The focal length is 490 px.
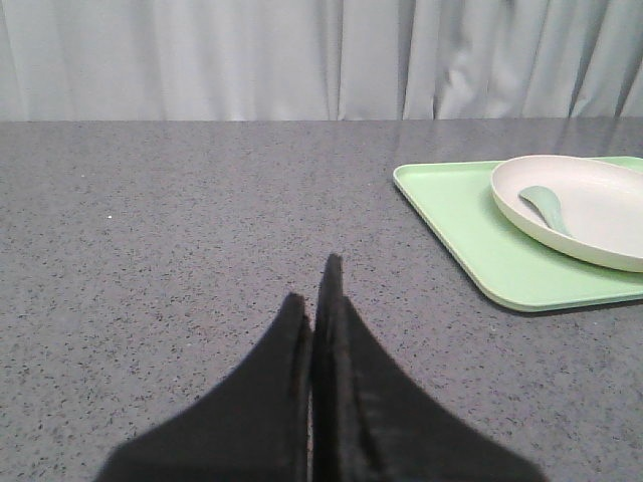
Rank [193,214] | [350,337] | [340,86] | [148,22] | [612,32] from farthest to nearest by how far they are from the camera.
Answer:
[612,32] > [340,86] > [148,22] > [193,214] > [350,337]

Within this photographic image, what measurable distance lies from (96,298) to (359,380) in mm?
346

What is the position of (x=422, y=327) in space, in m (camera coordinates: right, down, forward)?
(0.075, 0.082, 0.369)

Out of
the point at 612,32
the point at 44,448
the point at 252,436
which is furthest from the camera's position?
the point at 612,32

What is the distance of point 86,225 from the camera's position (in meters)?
0.464

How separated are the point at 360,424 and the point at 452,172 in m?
0.573

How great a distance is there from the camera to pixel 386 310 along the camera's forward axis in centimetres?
38.3

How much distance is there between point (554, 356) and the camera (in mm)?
352

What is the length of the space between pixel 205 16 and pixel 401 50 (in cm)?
29.0

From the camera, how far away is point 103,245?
43.6 centimetres

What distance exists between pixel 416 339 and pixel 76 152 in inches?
18.74

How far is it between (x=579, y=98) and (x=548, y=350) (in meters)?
0.665

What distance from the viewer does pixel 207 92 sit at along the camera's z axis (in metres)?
0.719

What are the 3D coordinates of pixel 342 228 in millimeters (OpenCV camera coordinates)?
(20, 10, 487)

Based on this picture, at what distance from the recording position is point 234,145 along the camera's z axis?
26.01 inches

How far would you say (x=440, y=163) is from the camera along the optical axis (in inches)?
24.12

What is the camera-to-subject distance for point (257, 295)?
1.277 ft

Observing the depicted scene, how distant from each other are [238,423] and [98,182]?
0.532 meters

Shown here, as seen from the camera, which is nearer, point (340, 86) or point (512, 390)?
point (512, 390)

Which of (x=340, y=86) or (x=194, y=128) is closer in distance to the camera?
(x=194, y=128)

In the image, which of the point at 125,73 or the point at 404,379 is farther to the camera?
the point at 125,73

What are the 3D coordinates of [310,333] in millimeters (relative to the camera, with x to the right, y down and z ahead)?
(-3, 28, 119)

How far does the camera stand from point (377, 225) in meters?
0.498
